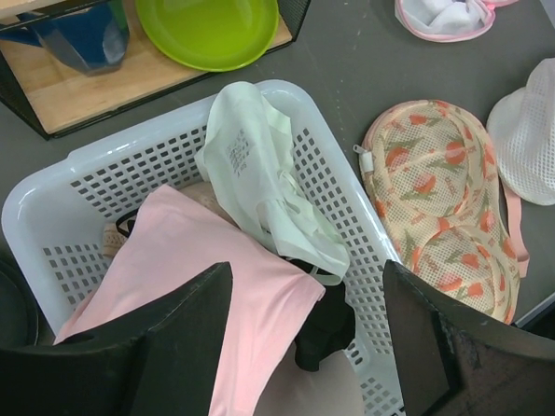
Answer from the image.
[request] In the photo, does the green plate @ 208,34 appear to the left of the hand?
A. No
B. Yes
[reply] B. Yes
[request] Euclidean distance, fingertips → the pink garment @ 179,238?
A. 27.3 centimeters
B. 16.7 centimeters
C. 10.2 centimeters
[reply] B. 16.7 centimeters
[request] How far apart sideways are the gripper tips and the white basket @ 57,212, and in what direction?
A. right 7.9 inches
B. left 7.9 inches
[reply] B. left 7.9 inches
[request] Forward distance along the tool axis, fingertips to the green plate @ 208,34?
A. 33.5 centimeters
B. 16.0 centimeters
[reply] A. 33.5 centimeters
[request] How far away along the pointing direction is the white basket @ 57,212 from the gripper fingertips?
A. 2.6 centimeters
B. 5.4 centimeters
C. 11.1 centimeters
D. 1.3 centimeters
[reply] C. 11.1 centimeters
